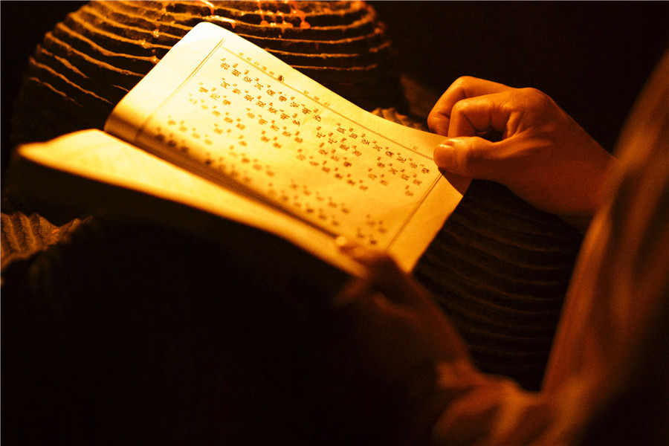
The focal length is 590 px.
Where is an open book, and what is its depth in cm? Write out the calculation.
Position in the image: (253, 156)
Edges: (18, 149), (461, 189)
Apparent span = √((461 − 18)² + (189 − 149)²) = 445 px
Physical span ≈ 28.0 cm
Distance from the camera = focal length × physical span ÷ apparent span = 590 × 28.0 ÷ 445 = 37.1 cm
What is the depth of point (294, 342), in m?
0.327
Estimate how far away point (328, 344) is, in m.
0.314
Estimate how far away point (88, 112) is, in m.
0.449
